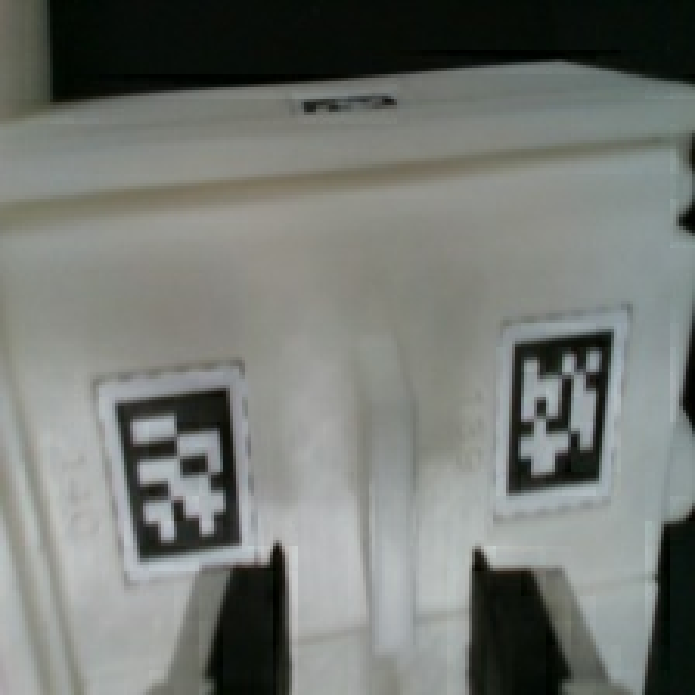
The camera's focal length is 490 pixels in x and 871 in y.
true distance the surface at [110, 370] to the surface at [491, 367]	7.1 cm.
Euclidean the surface at [35, 519]–the surface at [572, 231]	10.4 cm.
the surface at [457, 54]/the surface at [35, 519] closer to camera	The surface at [35, 519].
the surface at [110, 370] z-depth	8.7 cm.
the surface at [296, 383] distance from the surface at [85, 501]	4.2 cm.
the surface at [296, 383] depth (from camera)	9.2 cm.
depth to the surface at [85, 501]	9.3 cm.
